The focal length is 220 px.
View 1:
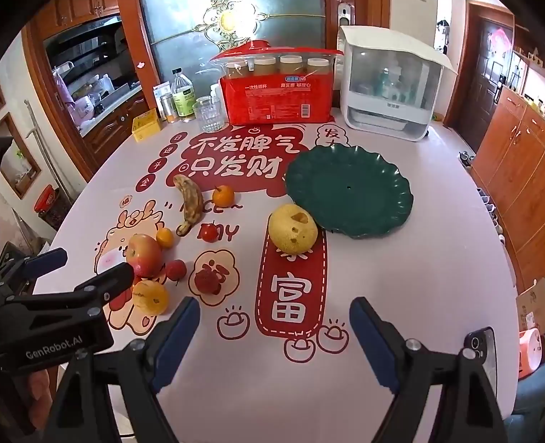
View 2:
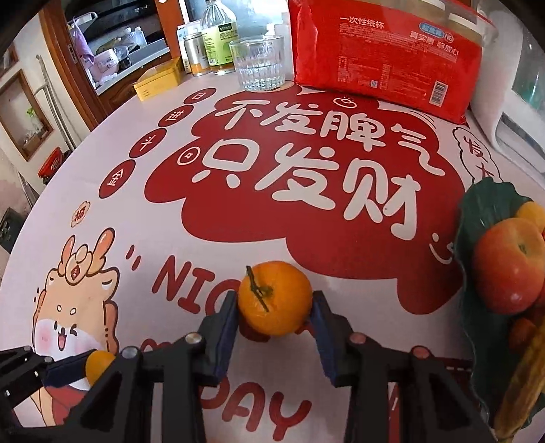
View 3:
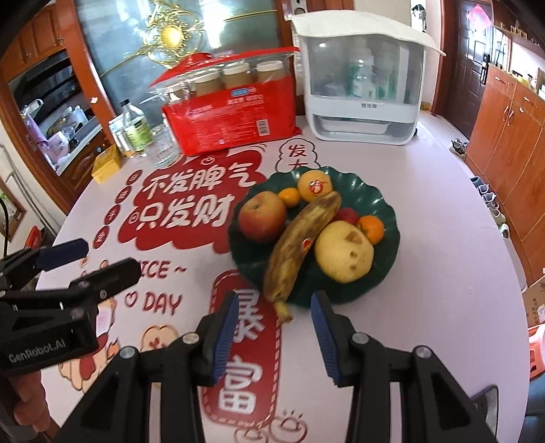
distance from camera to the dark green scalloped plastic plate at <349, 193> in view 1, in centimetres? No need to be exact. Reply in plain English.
The dark green scalloped plastic plate at <349, 193> in view 1 lies at roughly 38 centimeters from the camera.

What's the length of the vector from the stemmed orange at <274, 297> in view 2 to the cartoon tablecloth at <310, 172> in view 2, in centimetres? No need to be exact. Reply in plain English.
The distance separating the stemmed orange at <274, 297> in view 2 and the cartoon tablecloth at <310, 172> in view 2 is roughly 12 centimeters.

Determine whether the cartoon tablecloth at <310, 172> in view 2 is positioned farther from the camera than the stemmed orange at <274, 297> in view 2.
Yes.

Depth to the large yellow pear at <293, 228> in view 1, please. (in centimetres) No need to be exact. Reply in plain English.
The distance from the camera to the large yellow pear at <293, 228> in view 1 is 28 centimeters.

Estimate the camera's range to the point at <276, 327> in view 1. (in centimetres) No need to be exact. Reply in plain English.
The point at <276, 327> in view 1 lies at roughly 26 centimeters from the camera.

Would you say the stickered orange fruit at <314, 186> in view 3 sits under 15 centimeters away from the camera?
No.

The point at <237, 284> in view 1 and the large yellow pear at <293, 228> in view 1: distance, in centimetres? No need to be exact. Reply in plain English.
The point at <237, 284> in view 1 and the large yellow pear at <293, 228> in view 1 are 11 centimeters apart.

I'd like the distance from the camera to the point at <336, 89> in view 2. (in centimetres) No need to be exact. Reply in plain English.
The camera is separated from the point at <336, 89> in view 2 by 27 centimeters.

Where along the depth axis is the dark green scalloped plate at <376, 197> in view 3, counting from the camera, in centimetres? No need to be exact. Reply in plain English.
The camera sees the dark green scalloped plate at <376, 197> in view 3 at a depth of 31 centimeters.

